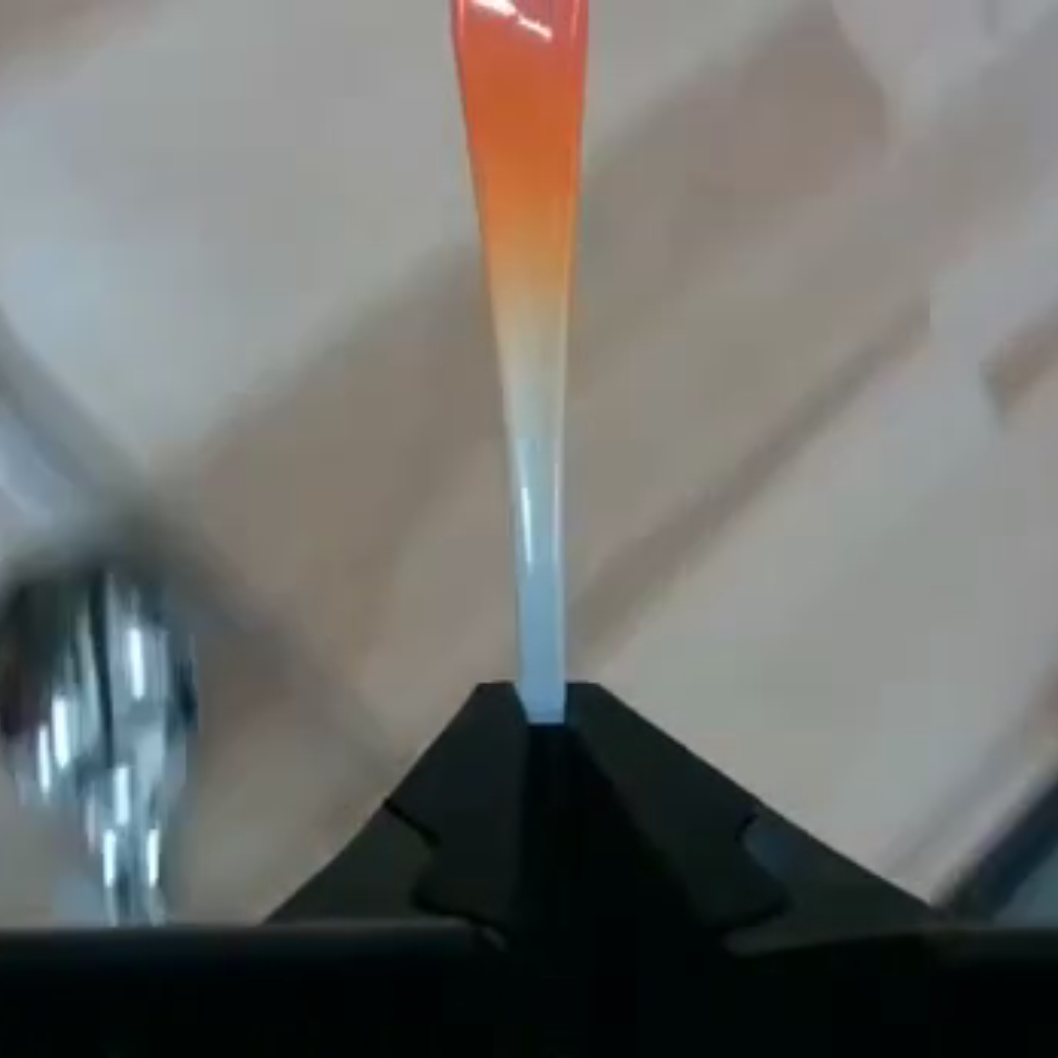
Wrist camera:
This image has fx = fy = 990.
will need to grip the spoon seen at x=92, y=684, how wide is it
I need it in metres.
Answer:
0.04 m
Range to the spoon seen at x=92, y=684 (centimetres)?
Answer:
23 cm
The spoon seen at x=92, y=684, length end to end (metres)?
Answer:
0.07 m
